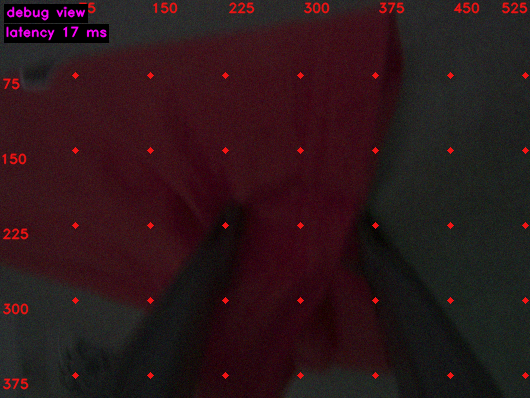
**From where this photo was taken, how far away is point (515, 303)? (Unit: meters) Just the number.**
0.070

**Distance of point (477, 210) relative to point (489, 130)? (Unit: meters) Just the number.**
0.023

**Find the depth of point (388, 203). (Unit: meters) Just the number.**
0.084

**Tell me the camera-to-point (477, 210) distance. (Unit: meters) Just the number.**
0.071

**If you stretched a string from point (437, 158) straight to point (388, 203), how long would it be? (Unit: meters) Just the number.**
0.020

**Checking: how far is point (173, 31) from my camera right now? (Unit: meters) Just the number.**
0.114

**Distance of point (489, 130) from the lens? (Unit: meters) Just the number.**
0.066

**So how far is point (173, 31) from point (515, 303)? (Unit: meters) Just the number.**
0.155

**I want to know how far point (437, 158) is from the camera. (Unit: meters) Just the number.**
0.075

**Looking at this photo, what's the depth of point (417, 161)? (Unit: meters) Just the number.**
0.078

